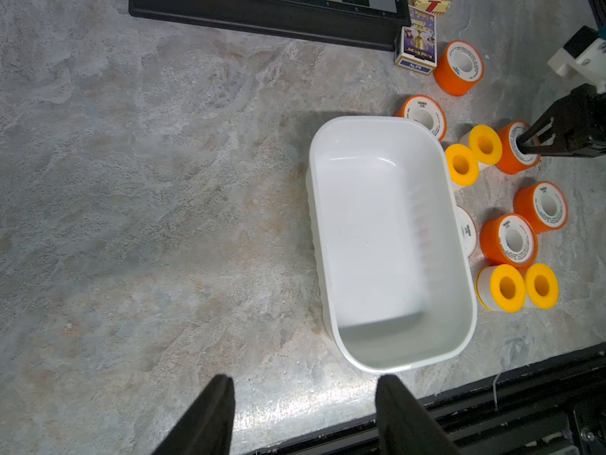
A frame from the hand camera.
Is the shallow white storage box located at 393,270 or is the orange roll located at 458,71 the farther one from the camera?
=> the orange roll
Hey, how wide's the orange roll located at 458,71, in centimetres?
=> 6.6 cm
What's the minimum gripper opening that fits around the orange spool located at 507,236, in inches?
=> 3.0 in
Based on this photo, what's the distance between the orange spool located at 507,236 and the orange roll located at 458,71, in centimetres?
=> 23.7 cm
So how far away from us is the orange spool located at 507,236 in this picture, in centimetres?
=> 37.1 cm
